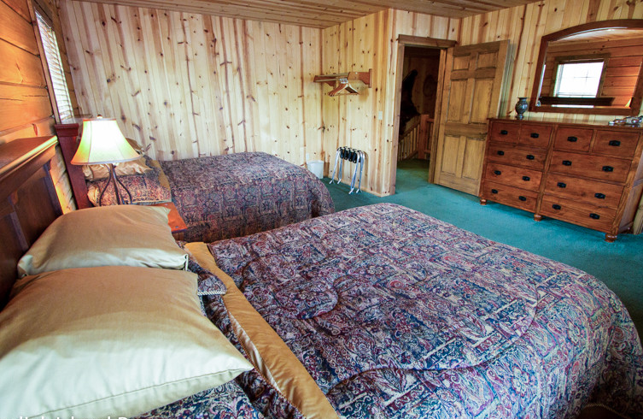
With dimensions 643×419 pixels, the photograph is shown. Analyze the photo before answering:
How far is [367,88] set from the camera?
4.65 meters

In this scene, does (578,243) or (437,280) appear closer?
(437,280)

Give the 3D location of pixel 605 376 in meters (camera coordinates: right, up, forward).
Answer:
(1.24, -0.73, 1.38)

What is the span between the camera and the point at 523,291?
4.34 ft

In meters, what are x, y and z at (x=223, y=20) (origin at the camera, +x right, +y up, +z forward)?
(-1.36, 2.62, 4.48)

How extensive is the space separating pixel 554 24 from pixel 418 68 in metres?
3.98

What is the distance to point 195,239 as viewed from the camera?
114 inches

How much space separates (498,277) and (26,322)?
5.20 feet

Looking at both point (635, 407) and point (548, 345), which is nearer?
point (548, 345)

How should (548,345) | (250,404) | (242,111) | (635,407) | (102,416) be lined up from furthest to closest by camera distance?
(242,111)
(635,407)
(548,345)
(250,404)
(102,416)

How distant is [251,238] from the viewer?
73.7 inches

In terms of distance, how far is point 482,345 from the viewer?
1.06 m

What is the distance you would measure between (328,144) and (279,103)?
1.12m

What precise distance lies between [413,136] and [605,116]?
4160 millimetres

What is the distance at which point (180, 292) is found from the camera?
3.02 feet

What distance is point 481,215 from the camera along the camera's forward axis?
3956 mm

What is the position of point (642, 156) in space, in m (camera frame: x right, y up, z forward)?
(3.06, 0.50, 2.99)

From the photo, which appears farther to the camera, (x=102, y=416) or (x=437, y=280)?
(x=437, y=280)

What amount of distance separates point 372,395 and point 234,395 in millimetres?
372

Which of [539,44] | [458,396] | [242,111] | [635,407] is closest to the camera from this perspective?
[458,396]

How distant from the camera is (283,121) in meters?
5.33

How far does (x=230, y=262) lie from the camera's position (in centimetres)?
159

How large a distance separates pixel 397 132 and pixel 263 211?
8.26ft
